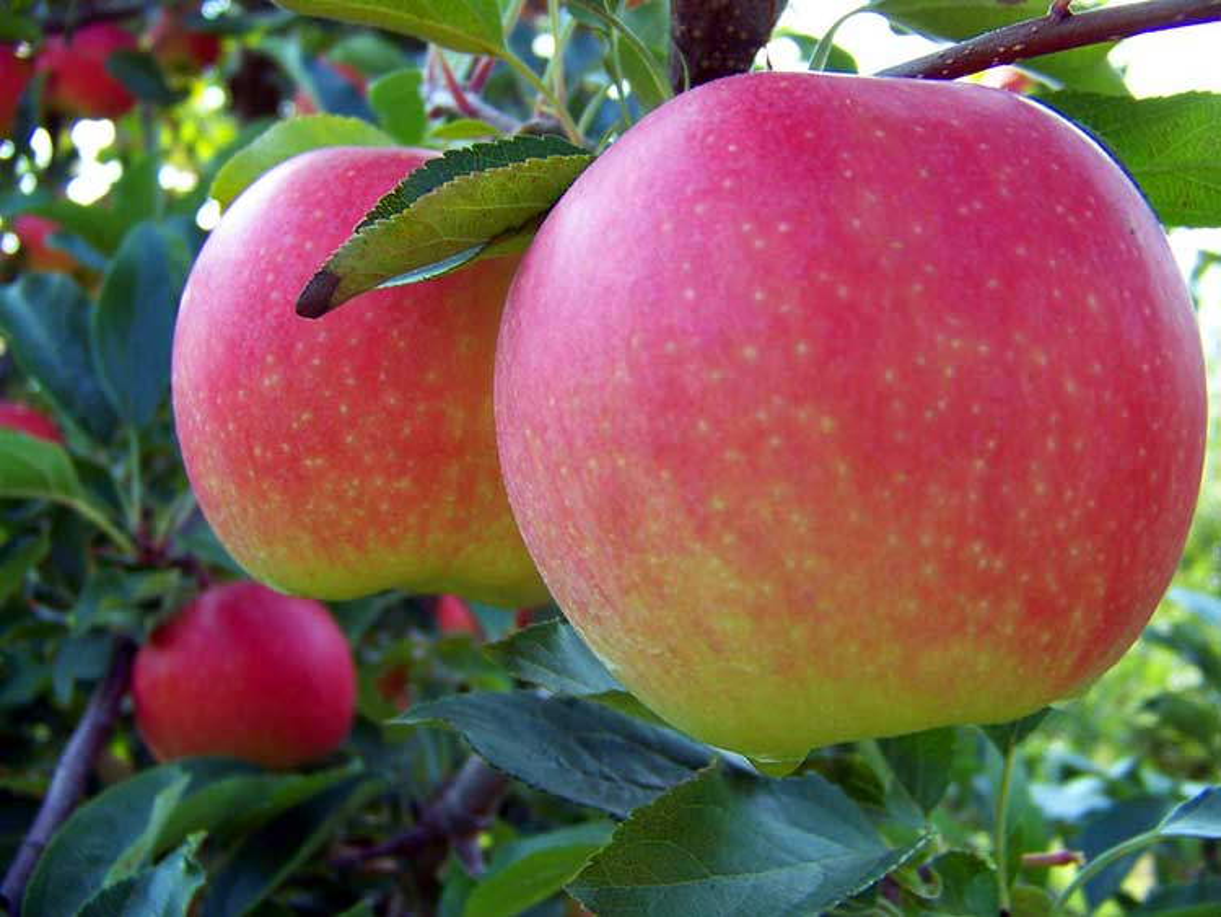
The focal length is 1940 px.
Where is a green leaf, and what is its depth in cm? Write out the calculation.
Pixel: (568, 746)
Endpoints: (396, 720), (689, 776)
Size in pixels = sqrt((689 - 396)**2 + (776 - 720)**2) = 298 px
Real size ~ 5.1 cm
Distance from the camera = focal length * real size / size in pixels = 1940 * 5.1 / 298 = 33.2 cm
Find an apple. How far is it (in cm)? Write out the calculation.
Pixel: (345, 401)
Endpoints: (258, 183), (420, 593)
Size in pixels = sqrt((420 - 258)**2 + (593 - 183)**2) = 441 px
Real size ~ 6.8 cm
Distance from the camera = focal length * real size / size in pixels = 1940 * 6.8 / 441 = 29.9 cm
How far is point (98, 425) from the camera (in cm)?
47.7
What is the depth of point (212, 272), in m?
0.31
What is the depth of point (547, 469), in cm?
25.8
